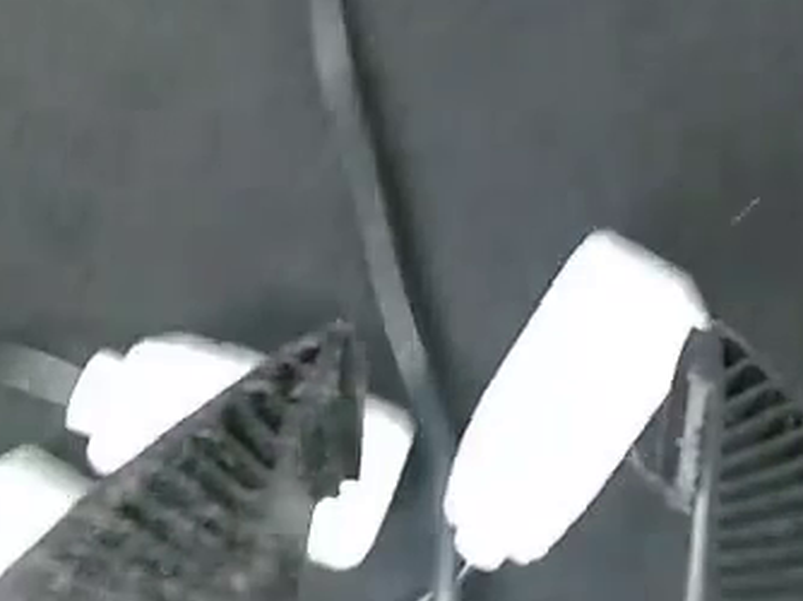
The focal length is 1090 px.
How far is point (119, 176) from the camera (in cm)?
20.4
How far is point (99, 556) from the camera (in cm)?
9.2
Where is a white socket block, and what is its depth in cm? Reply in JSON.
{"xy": [561, 395], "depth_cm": 17.2}
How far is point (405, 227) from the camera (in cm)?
20.1
